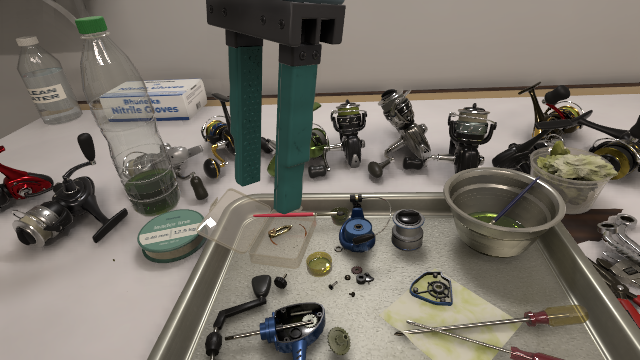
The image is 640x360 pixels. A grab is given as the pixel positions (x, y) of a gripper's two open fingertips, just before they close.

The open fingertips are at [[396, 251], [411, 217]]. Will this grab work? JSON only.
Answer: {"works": true}

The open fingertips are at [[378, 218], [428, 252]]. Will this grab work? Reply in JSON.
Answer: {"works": true}

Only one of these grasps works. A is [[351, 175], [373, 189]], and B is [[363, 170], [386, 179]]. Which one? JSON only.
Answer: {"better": "B", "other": "misses"}

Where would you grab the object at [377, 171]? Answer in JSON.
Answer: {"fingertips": [[365, 166], [392, 176]]}

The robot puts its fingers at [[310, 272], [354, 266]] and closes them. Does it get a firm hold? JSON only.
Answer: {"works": false, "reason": "finger_hits_object"}

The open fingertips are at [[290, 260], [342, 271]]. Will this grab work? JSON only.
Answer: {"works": false, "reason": "blocked"}

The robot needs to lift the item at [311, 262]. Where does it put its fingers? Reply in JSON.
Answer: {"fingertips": [[297, 268], [340, 263]]}

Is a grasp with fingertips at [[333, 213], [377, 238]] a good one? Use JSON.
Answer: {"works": false, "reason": "slips"}

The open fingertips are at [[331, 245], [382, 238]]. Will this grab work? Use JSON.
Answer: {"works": true}

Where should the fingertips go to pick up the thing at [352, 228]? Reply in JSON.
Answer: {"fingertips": [[330, 242], [383, 241]]}

